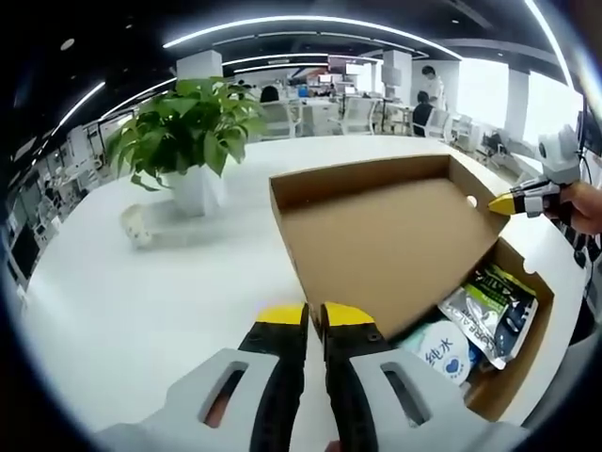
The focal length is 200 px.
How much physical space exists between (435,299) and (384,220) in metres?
0.103

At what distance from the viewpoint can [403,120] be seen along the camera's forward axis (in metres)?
3.474

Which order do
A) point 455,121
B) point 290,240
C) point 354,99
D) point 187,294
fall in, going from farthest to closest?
point 455,121 → point 354,99 → point 187,294 → point 290,240

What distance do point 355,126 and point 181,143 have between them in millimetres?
2492

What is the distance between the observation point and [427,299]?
6.01 inches

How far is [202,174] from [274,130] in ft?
7.041

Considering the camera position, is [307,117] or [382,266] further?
[307,117]

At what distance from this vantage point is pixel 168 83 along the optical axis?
342.8 centimetres

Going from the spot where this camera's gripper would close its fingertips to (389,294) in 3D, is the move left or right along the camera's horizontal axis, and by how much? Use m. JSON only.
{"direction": "right", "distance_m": 0.074}

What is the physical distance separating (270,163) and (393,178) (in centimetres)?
49.0

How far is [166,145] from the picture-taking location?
274 millimetres

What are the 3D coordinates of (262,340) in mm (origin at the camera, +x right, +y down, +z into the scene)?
(-20, 52, 72)

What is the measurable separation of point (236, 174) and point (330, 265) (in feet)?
1.688

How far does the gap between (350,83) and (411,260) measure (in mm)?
3636

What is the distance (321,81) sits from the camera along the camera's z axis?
189.05 inches

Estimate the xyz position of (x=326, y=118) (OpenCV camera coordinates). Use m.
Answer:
(0.252, -1.466, 2.661)

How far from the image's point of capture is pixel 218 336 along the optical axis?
204mm

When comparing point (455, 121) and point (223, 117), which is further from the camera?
point (455, 121)

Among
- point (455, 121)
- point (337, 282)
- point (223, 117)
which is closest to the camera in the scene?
point (337, 282)

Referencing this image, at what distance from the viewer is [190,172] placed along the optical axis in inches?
13.39

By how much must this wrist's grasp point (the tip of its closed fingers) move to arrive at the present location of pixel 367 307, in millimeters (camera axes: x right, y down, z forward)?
(52, 25, 29)

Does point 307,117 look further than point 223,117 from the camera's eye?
Yes

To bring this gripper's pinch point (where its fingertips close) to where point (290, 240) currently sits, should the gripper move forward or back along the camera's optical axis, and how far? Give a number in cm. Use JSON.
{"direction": "forward", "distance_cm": 7.0}

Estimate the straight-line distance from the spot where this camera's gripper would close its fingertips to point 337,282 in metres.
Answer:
0.051

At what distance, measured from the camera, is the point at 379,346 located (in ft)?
0.215

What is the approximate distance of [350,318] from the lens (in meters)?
0.089

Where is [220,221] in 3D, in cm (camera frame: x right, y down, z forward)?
(-19.0, 0.7, 39.8)
